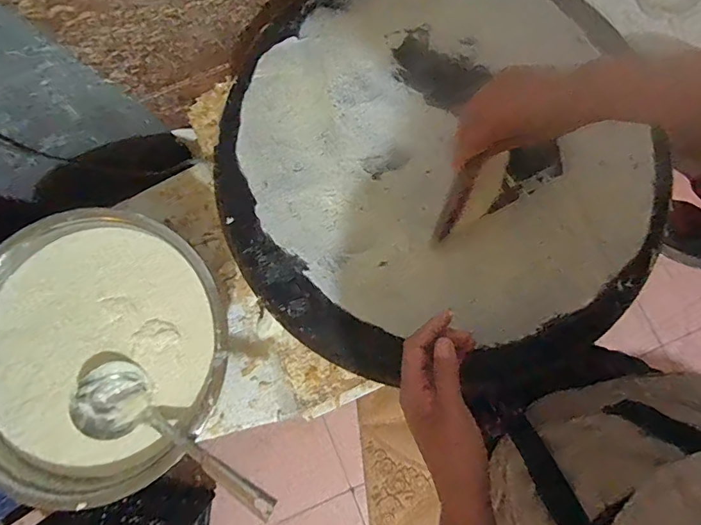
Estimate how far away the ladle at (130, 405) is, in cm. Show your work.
Endpoints: (69, 400), (276, 500)
True size ≈ 33.1 cm
Size in the image = √((276 − 69)² + (500 − 400)²) = 230 px
Focal length ≈ 440 px
Depth = focal length × true size ÷ size in the image = 440 × 33.1 ÷ 230 = 63.3 cm
